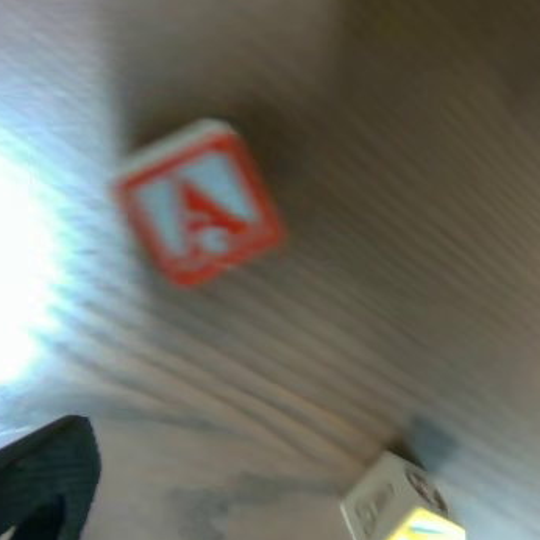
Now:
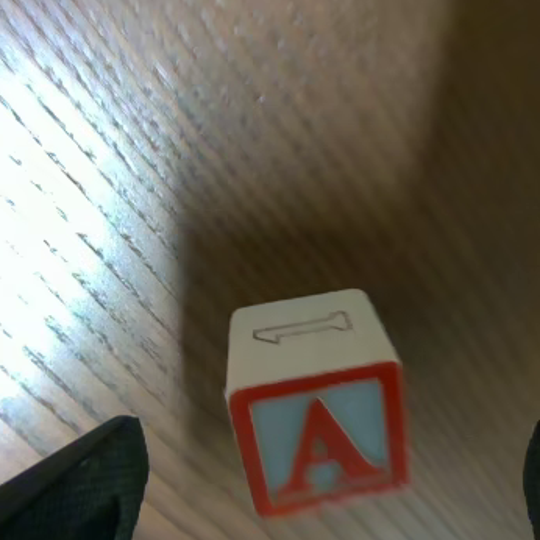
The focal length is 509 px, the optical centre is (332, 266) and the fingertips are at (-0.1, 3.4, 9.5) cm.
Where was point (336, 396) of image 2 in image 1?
[196, 172]
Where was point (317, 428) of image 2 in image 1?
[192, 202]
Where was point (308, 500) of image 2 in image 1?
[209, 264]
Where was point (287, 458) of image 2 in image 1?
[179, 231]
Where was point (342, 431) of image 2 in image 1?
[212, 200]
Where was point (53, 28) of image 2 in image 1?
out of view
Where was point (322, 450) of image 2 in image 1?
[204, 220]
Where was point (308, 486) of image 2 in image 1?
[204, 252]
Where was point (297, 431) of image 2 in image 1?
[176, 206]
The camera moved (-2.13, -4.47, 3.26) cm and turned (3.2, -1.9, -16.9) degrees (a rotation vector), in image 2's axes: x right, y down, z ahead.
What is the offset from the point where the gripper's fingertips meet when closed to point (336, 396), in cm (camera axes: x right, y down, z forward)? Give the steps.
Same point in image 1: (196, 172)
Lens distortion: small
With the camera's turn undone = (196, 172) rotated by (-3.2, 1.9, 16.9) degrees = (243, 169)
Shift in y = 169 − 396 = -227 px
Pixels from centre = 169 − 266 = -97 px
Depth = (focal length × move down − pixels from centre × move ahead) ÷ shift = (509 × (-4.47) − (-97) × 3.26) ÷ (-227) = (-2275.23 − (-316.22)) ÷ (-227) = -1959.01 ÷ (-227) = 8.6 cm
Right of the camera = (x − centre x) × depth ÷ focal length = (336 − 332) × 8.6 ÷ 509 = 0.1 cm
Down from the camera = (y − centre y) × depth ÷ focal length = (396 − 266) × 8.6 ÷ 509 = 2.2 cm
From the fingertips = (right, down, depth) − fingertips = (0.1, 2.2, 8.6) − (-0.1, 3.4, 9.5) = (0.2, -1.2, -0.9) cm
If I closed now, would that point be between the fingertips? maybe
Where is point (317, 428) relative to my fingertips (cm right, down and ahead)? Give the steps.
Same point in image 1: (192, 202)
Lens distortion: small
With the camera's turn undone = (192, 202) rotated by (-3.2, 1.9, 16.9) degrees = (231, 196)
Shift in y = 196 − 428 = -232 px
Pixels from centre = 196 − 266 = -70 px
Depth = (focal length × move down − pixels from centre × move ahead) ÷ shift = (509 × (-4.47) − (-70) × 3.26) ÷ (-232) = (-2275.23 − (-228.2)) ÷ (-232) = -2047.03 ÷ (-232) = 8.8 cm
Right of the camera = (x − centre x) × depth ÷ focal length = (317 − 332) × 8.8 ÷ 509 = -0.3 cm
Down from the camera = (y − centre y) × depth ÷ focal length = (428 − 266) × 8.8 ÷ 509 = 2.8 cm
From the fingertips = (right, down, depth) − fingertips = (-0.3, 2.8, 8.8) − (-0.1, 3.4, 9.5) = (-0.2, -0.6, -0.7) cm
If I closed now, would that point be between the fingertips? yes
